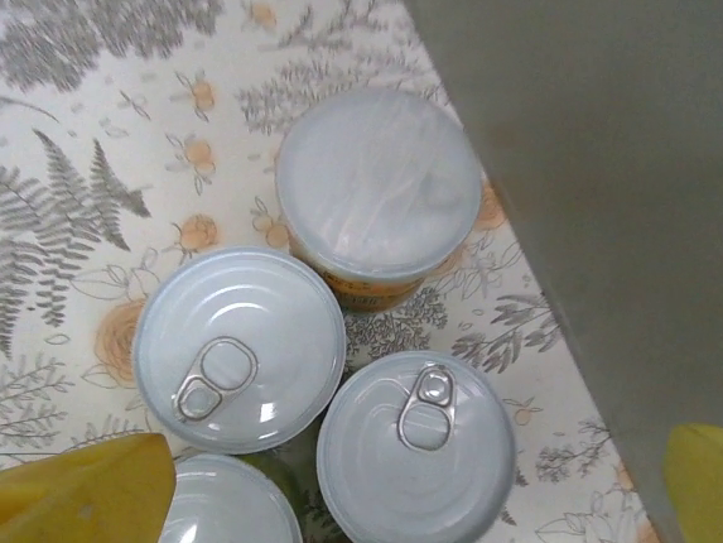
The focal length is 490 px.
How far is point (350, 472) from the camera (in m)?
0.172
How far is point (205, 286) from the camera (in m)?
0.181
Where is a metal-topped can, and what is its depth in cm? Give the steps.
Location: (417, 443)
Opposite edges: (329, 509), (501, 406)
Size in pixels = √((501 - 329)² + (509 - 406)²) = 200 px
Actual size ≈ 7.3 cm
Distance = focal length × actual size / size in pixels = 490 × 7.3 / 200 = 17.9 cm
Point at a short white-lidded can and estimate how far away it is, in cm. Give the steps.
Location: (380, 172)
Opposite edges: (302, 116), (444, 259)
Size in pixels = √((444 - 302)² + (259 - 116)²) = 202 px
Actual size ≈ 7.4 cm
Distance = focal length × actual size / size in pixels = 490 × 7.4 / 202 = 18.0 cm
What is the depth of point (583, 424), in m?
0.257
